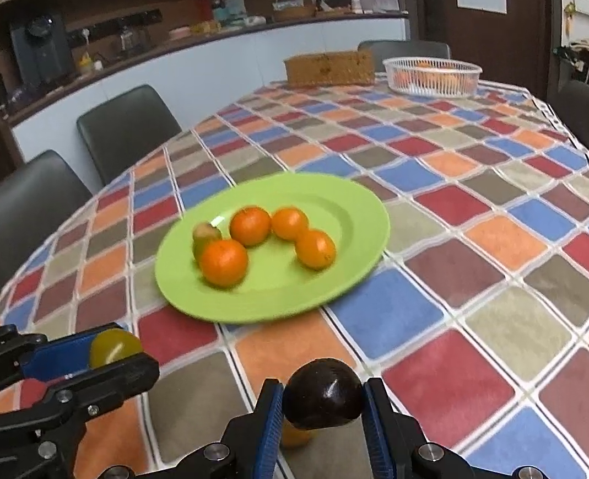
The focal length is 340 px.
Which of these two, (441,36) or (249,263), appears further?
(441,36)

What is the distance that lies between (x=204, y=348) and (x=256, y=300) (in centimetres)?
5.3

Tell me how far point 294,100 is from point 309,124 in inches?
10.01

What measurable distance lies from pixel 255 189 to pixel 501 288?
0.903 ft

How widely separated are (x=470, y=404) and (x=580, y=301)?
145 millimetres

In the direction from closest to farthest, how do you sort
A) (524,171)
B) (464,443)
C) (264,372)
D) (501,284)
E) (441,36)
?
(464,443) → (264,372) → (501,284) → (524,171) → (441,36)

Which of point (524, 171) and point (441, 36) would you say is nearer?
point (524, 171)

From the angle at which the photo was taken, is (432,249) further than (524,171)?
No

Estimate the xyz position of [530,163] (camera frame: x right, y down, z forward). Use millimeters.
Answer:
(336, -126, 400)

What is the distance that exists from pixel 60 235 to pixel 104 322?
303 mm

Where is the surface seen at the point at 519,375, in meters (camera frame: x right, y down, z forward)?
(0.143, 0.082, 0.169)

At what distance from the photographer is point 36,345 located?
0.385 ft

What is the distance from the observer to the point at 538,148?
1.452 feet

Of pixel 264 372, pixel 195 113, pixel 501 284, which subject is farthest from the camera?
pixel 195 113

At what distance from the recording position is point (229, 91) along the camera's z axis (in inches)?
66.06

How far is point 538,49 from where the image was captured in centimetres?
155.4

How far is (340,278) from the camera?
24.4cm

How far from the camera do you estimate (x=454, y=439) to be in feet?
0.487

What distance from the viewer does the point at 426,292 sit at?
0.241m

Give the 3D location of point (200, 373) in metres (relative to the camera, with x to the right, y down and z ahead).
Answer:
(-0.067, 0.091, 0.217)

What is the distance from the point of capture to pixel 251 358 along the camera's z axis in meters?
0.221

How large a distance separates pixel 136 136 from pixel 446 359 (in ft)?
3.889

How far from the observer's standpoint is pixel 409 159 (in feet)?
1.419
